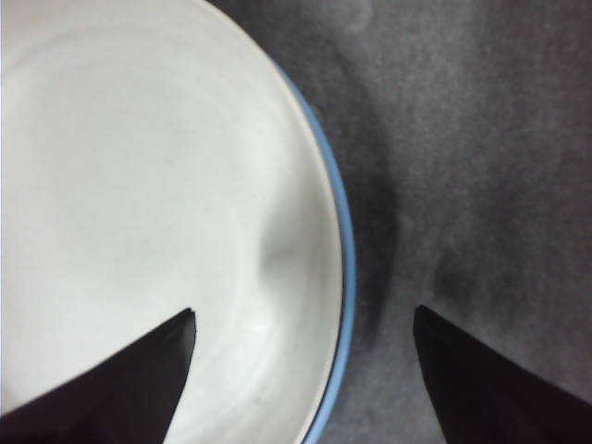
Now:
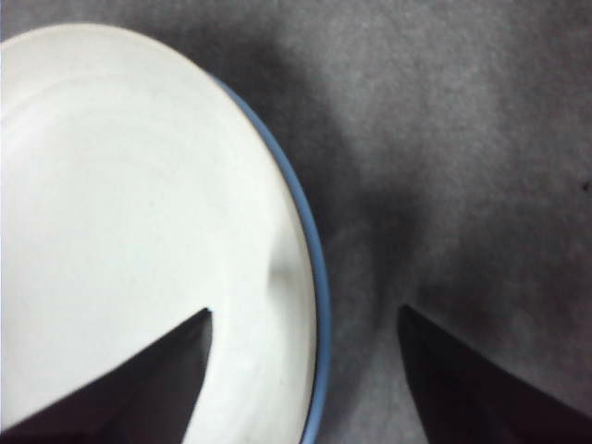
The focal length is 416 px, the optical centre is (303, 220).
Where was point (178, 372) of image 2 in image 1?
on the gripper
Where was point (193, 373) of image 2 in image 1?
on the gripper
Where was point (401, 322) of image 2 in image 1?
on the gripper
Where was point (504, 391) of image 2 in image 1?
on the gripper
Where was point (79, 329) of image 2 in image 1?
out of view
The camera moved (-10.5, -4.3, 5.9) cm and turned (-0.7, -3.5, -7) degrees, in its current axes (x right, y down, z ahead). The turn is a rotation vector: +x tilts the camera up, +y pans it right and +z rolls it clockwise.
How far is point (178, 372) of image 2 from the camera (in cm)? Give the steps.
Same point in image 1: it moves with the camera, so can't triangulate
Depth ≈ 9.8 cm
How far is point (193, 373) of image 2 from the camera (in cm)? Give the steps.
Same point in image 1: it moves with the camera, so can't triangulate
Depth ≈ 10.7 cm
